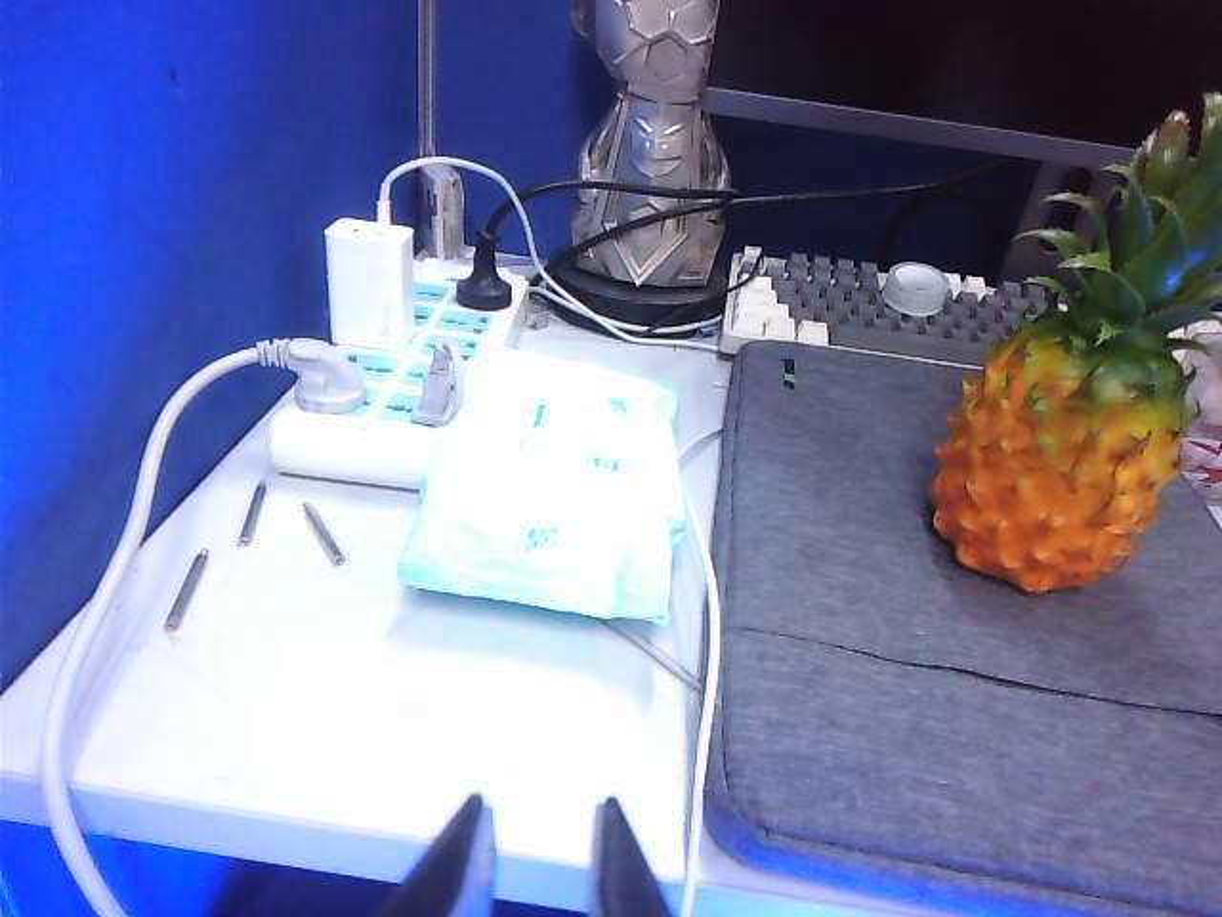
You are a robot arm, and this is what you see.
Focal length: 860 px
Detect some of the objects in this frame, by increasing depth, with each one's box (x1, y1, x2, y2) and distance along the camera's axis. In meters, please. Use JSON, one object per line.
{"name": "white cable", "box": [678, 493, 722, 917], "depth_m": 0.298}
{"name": "gray felt mat", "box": [706, 344, 1222, 913], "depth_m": 0.329}
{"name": "pineapple", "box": [930, 94, 1222, 592], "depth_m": 0.374}
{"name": "white tissue pack", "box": [397, 350, 684, 623], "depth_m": 0.385}
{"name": "white cable", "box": [40, 338, 351, 917], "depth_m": 0.440}
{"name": "white power strip", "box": [269, 260, 527, 489], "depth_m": 0.441}
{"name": "white charger", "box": [325, 218, 414, 350], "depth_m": 0.495}
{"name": "black monitor", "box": [705, 0, 1222, 168], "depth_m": 0.556}
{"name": "black power plug", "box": [456, 229, 512, 311], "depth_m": 0.590}
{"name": "silver robot figurine", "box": [571, 0, 729, 287], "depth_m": 0.622}
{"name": "white round cap", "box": [882, 262, 951, 317], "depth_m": 0.653}
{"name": "gray keyboard", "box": [720, 248, 1048, 365], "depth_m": 0.659}

